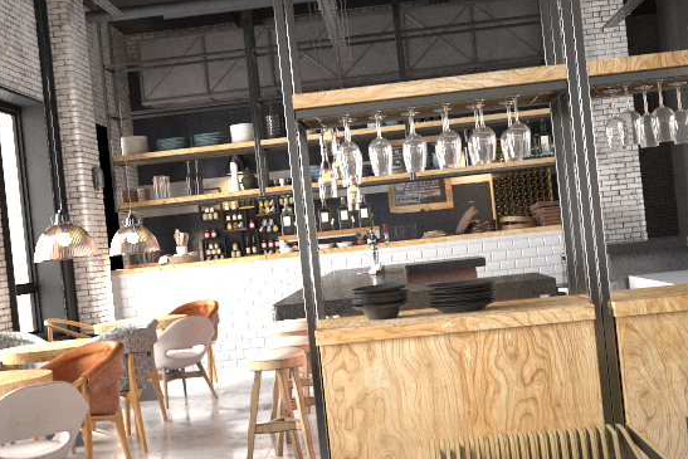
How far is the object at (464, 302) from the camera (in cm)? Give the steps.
Edge pixels: (427, 301), (493, 302)
True size ≈ 29.0 cm
Size in pixels = √((493 − 427)² + (302 − 301)²) = 66 px
Focal length ≈ 1120 px
Distance from the camera = focal length × true size ÷ size in pixels = 1120 × 29.0 ÷ 66 = 492.1 cm
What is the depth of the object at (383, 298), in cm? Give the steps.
Edge pixels: (353, 301), (408, 297)
True size ≈ 24.4 cm
Size in pixels = √((408 − 353)² + (301 − 297)²) = 55 px
Distance from the camera = focal length × true size ÷ size in pixels = 1120 × 24.4 ÷ 55 = 496.9 cm
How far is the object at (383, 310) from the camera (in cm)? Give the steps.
Edge pixels: (356, 307), (403, 303)
True size ≈ 21.0 cm
Size in pixels = √((403 − 356)² + (307 − 303)²) = 47 px
Distance from the camera = focal length × true size ÷ size in pixels = 1120 × 21.0 ÷ 47 = 500.4 cm
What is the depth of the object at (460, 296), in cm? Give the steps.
Edge pixels: (426, 297), (494, 297)
True size ≈ 29.6 cm
Size in pixels = 494 − 426 = 68 px
Distance from the camera = focal length × true size ÷ size in pixels = 1120 × 29.6 ÷ 68 = 487.5 cm
